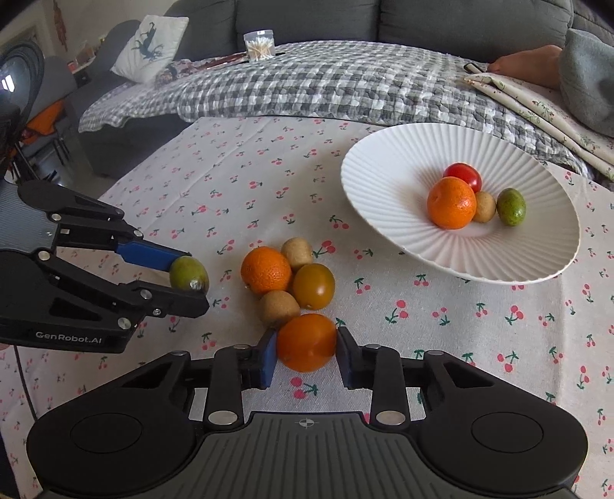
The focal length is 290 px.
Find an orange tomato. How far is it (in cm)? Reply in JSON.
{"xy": [307, 340], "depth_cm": 13.0}
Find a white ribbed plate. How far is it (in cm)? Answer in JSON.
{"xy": [388, 174], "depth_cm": 24.6}
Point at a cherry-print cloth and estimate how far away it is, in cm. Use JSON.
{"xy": [233, 186], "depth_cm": 31.3}
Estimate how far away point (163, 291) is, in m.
0.152
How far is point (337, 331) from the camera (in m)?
0.131
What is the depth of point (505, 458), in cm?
3.6
